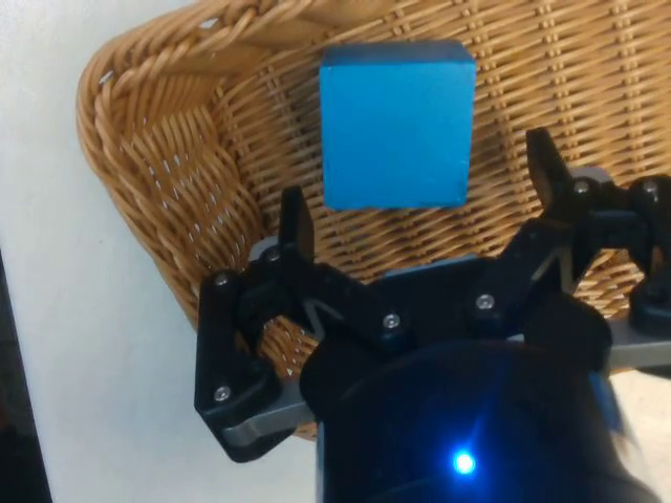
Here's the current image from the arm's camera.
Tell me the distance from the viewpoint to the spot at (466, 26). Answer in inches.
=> 9.7 inches
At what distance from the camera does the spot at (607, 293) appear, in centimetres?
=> 27.5 centimetres
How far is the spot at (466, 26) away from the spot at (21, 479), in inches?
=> 60.9 inches
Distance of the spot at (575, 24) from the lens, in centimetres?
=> 24.3 centimetres
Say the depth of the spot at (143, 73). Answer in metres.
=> 0.214 metres
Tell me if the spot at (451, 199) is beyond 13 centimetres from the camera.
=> yes
